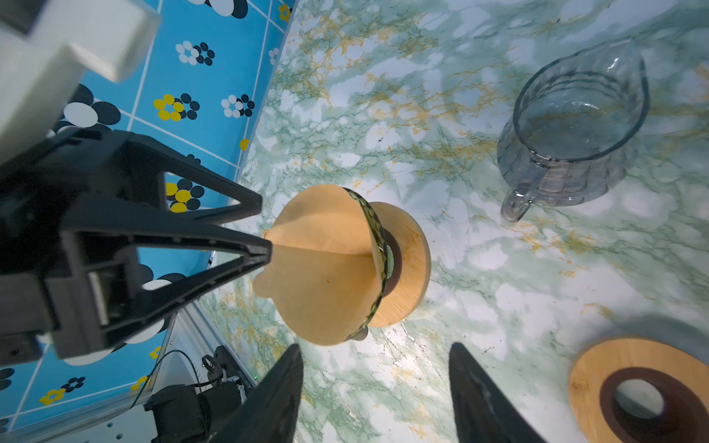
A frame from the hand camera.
How far is point <276, 277> from where the picture was taken?
[a] 39.2 centimeters
[b] 18.3 centimeters
[c] 180.5 centimeters
[d] 84.1 centimeters
[b] 18.3 centimeters
Between point <449, 228> and point <259, 386>, which is at greater depth?
[a] point <259, 386>
[b] point <449, 228>
[b] point <449, 228>
Which is closest to the camera between point <192, 396> and point <240, 273>?
[a] point <192, 396>
[b] point <240, 273>
[b] point <240, 273>
I'd like the distance from the camera to point <287, 220>.
[a] 37.6 centimeters
[b] 18.0 centimeters
[b] 18.0 centimeters
How far is point <321, 199> from me, looking through this camera?
[a] 8.8 centimeters
[b] 67.0 centimeters
[c] 34.0 centimeters
[d] 17.3 centimeters
[d] 17.3 centimeters
If I drew a straight line from point <259, 386> to point <287, 220>, how long would it be?
[a] 12.3 centimeters
[b] 18.5 centimeters
[c] 8.2 centimeters
[d] 5.5 centimeters
[a] 12.3 centimeters
